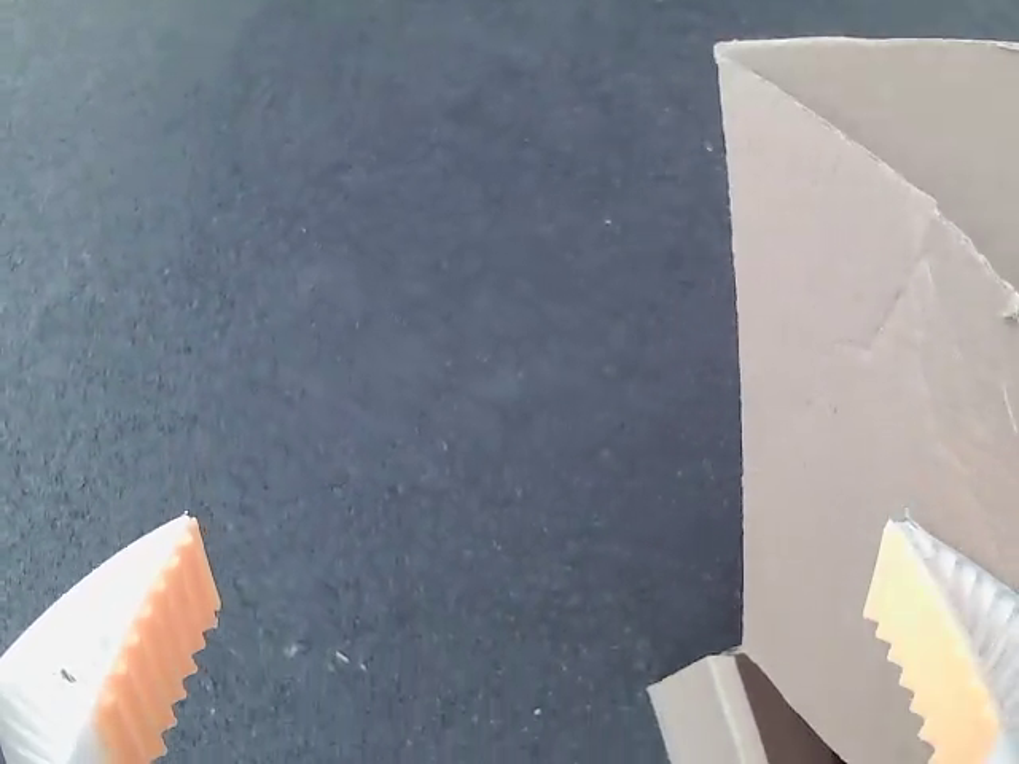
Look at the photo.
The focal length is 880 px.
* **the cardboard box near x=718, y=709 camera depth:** 18.5cm
